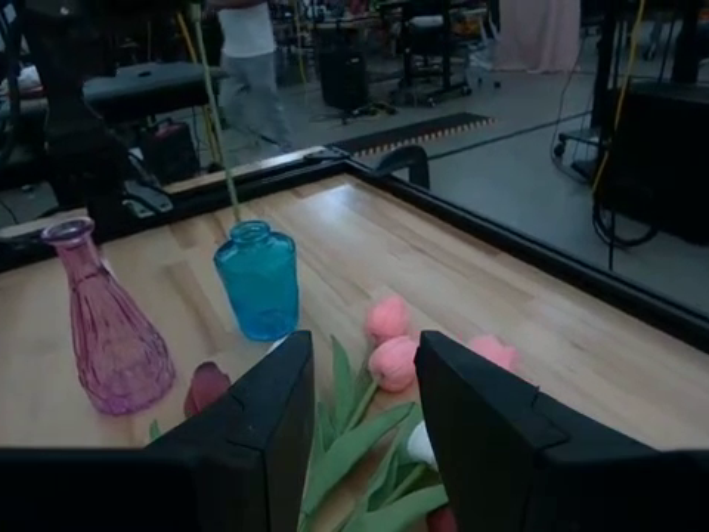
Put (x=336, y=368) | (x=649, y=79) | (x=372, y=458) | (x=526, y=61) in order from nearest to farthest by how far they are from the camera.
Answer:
1. (x=372, y=458)
2. (x=336, y=368)
3. (x=649, y=79)
4. (x=526, y=61)

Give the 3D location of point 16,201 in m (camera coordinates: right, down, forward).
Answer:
(-0.658, -0.126, 0.889)

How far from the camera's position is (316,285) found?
0.486 meters

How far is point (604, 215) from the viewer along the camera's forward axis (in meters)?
2.308

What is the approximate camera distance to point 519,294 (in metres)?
0.442

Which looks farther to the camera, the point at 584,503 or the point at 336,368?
the point at 336,368

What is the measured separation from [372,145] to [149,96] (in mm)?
2706

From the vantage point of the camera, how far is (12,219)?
0.847 m

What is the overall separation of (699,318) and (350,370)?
26.4cm

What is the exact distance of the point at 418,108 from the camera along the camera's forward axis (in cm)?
438.1

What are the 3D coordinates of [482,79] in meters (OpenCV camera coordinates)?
(1.336, -1.966, 5.121)

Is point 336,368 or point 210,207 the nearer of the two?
point 336,368

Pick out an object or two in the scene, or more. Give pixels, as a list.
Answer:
- long green stem (214, 108)

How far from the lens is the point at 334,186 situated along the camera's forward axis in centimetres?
73.4

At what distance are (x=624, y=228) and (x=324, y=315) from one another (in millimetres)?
2142

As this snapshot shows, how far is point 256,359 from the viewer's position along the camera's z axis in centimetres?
39.3

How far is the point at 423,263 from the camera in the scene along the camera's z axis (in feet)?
1.661

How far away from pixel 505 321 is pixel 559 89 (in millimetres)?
4823
